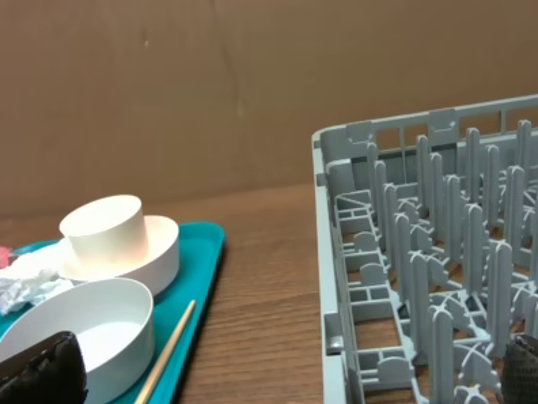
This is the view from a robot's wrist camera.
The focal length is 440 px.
Input: Would the white napkin at column 25, row 282 get closer to the centre if the camera's view shifted right?
Output: No.
Input: To slip past the white napkin at column 25, row 282 without contact, should the gripper travel along the left or right part of the frame?
Output: Right.
